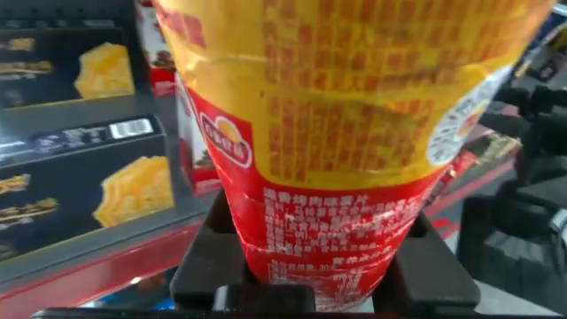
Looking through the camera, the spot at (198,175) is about 309 mm away.
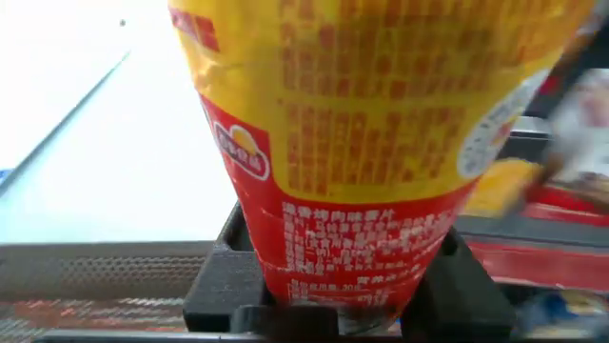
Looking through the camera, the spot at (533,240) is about 288 mm away.
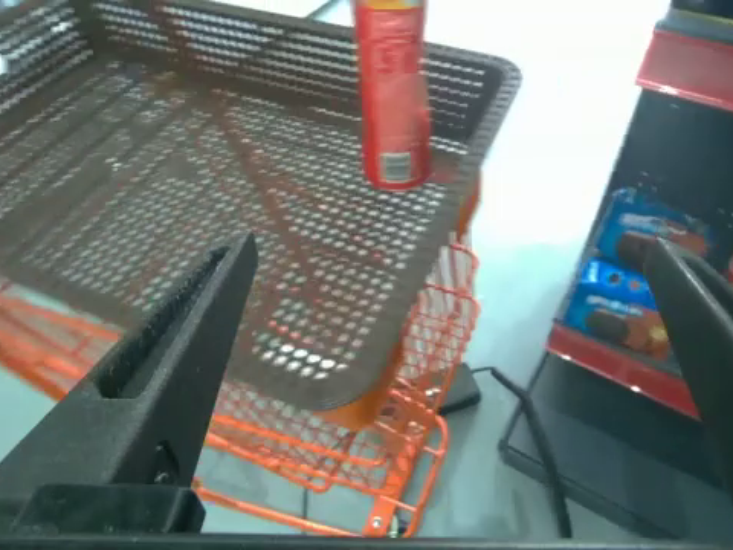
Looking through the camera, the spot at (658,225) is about 657 mm away.
